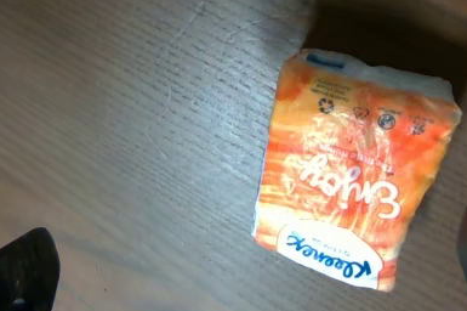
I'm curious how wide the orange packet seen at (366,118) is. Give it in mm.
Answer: Just about 50 mm.
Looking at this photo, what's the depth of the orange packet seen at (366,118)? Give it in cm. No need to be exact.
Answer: The depth is 11 cm.
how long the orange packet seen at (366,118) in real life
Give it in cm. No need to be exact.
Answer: It comes to about 7 cm.
